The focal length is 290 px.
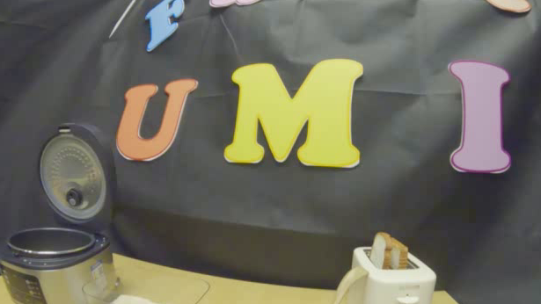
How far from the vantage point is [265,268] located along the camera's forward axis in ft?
2.19

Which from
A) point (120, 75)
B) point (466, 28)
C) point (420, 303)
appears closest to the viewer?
point (420, 303)

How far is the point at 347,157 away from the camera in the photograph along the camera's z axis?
0.65 metres

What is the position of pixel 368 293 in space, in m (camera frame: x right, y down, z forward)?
(0.143, 0.235, 0.365)

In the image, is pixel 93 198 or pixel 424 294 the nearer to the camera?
pixel 424 294

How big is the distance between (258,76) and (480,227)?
0.71 m

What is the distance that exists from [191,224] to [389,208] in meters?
0.52

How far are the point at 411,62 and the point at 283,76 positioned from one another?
1.079 feet

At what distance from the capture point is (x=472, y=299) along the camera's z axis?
1.524 ft

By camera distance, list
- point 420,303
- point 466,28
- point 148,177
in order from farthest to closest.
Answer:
point 148,177 → point 466,28 → point 420,303

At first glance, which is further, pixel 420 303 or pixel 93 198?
pixel 93 198

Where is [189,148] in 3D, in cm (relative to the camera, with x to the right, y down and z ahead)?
(-23.0, -1.9, 81.0)

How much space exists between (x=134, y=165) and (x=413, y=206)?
2.676ft

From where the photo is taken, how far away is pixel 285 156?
0.70 m

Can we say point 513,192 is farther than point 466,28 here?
No

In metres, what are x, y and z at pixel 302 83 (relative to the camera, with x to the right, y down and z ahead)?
(0.076, -0.204, 0.736)

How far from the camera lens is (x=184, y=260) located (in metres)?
0.75

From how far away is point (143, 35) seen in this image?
3.339 ft

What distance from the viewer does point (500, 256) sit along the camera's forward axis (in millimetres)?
461

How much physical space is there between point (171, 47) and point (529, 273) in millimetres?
1305

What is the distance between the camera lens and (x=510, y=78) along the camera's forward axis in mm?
515

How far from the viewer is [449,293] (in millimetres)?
512

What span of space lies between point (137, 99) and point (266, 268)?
76.7cm
